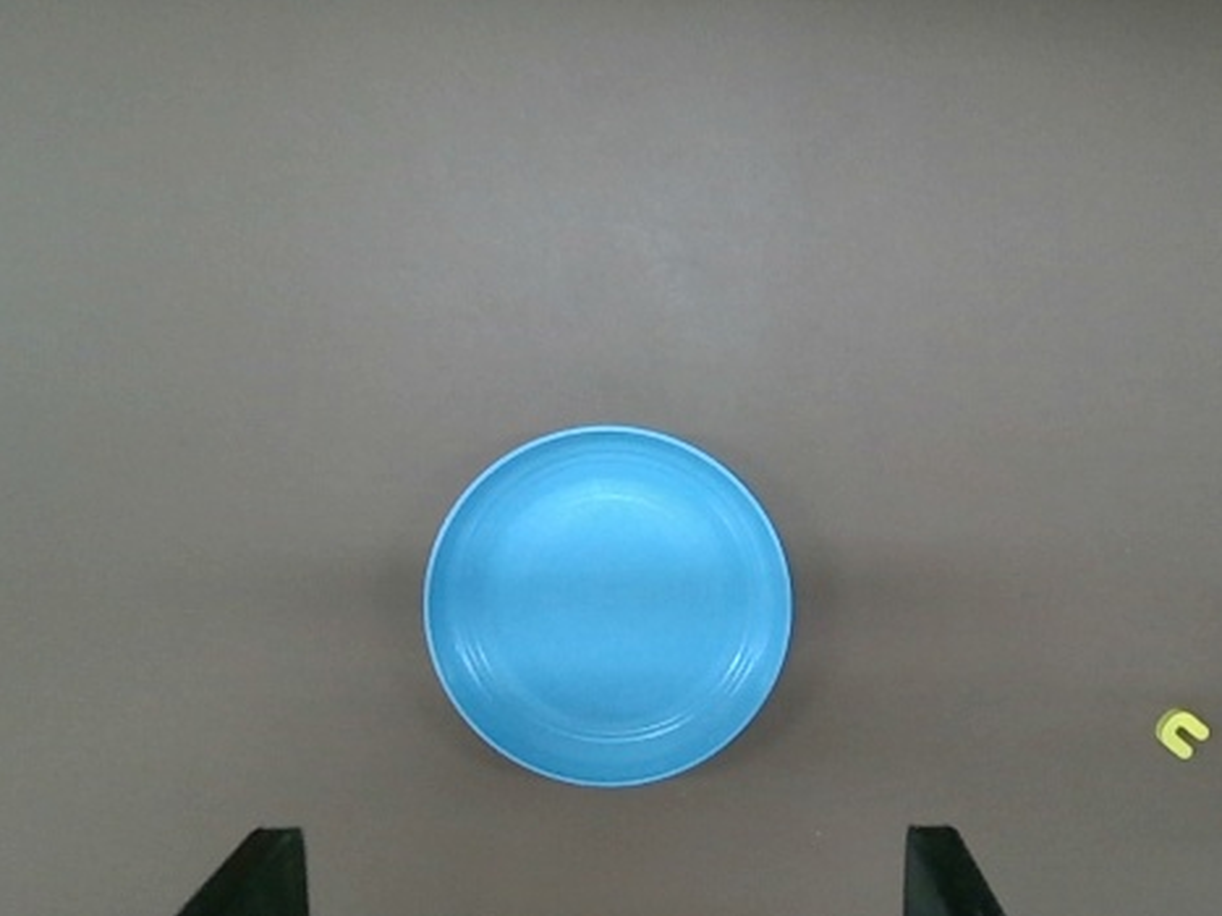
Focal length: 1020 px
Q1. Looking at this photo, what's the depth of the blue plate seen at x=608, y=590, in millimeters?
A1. 564 mm

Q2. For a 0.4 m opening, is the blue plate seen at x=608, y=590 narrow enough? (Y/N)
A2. Y

